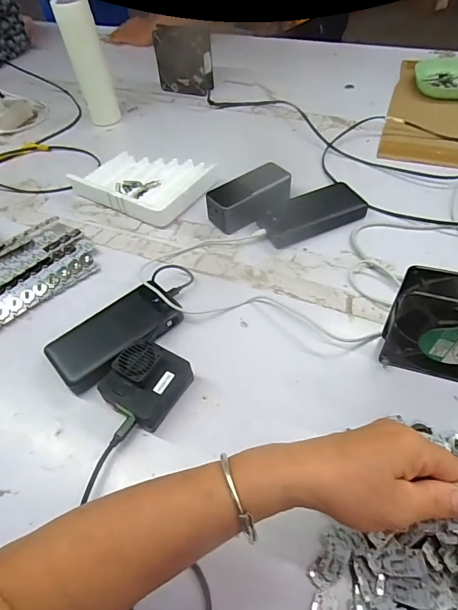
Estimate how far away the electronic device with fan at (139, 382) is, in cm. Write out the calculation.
Edge pixels: (168, 350), (122, 412)
Real size ≈ 8.2 cm
Apparent size = sqrt((168 - 122)^2 + (412 - 350)^2) = 77 px
Focal length ≈ 400 px
Distance from the camera = focal length * real size / apparent size = 400 * 8.2 / 77 = 42.6 cm
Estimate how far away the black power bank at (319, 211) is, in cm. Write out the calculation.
Edge pixels: (267, 237), (365, 201)
Real size ≈ 15.8 cm
Apparent size = sqrt((365 - 267)^2 + (237 - 201)^2) = 104 px
Distance from the camera = focal length * real size / apparent size = 400 * 15.8 / 104 = 60.8 cm
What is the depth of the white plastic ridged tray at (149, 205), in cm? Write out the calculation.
Edge pixels: (66, 175), (205, 193)
Real size ≈ 23.8 cm
Apparent size = sqrt((205 - 66)^2 + (193 - 175)^2) = 140 px
Distance from the camera = focal length * real size / apparent size = 400 * 23.8 / 140 = 68.0 cm
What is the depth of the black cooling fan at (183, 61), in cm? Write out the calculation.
Edge pixels: (183, 26), (183, 94)
Real size ≈ 15.0 cm
Apparent size = 94 - 26 = 68 px
Distance from the camera = focal length * real size / apparent size = 400 * 15.0 / 68 = 88.2 cm
